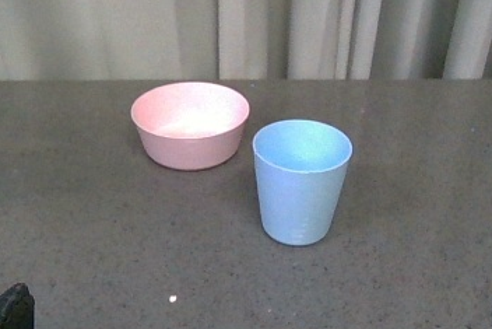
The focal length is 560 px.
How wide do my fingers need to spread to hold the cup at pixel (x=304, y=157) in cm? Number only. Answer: 6.5
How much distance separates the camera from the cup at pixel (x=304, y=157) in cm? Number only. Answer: 47.8
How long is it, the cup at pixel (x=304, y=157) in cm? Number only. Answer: 10.4
